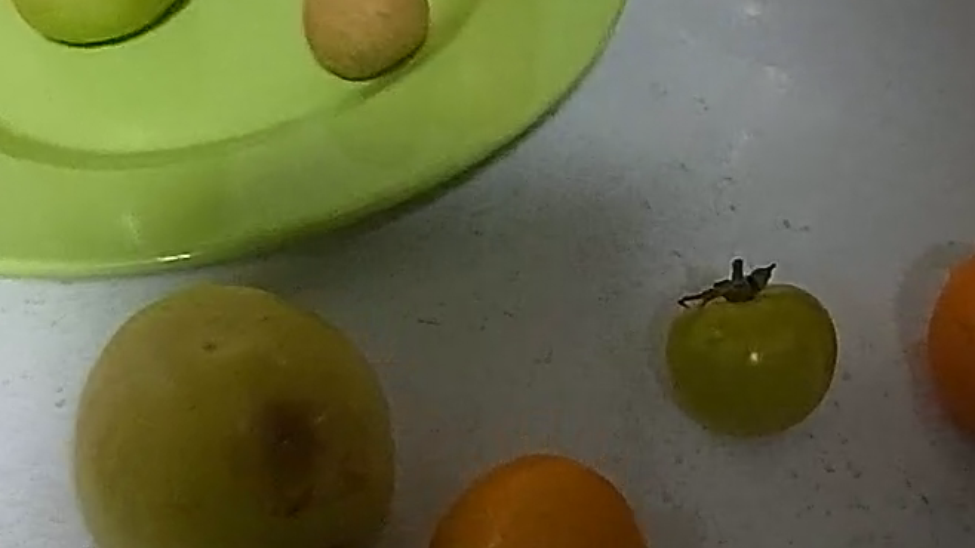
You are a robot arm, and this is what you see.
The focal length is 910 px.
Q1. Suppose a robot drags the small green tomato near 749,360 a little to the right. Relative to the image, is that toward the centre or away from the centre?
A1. away from the centre

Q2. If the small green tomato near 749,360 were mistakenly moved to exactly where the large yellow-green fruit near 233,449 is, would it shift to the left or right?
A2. left

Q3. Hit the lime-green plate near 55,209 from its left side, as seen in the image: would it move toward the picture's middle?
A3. yes

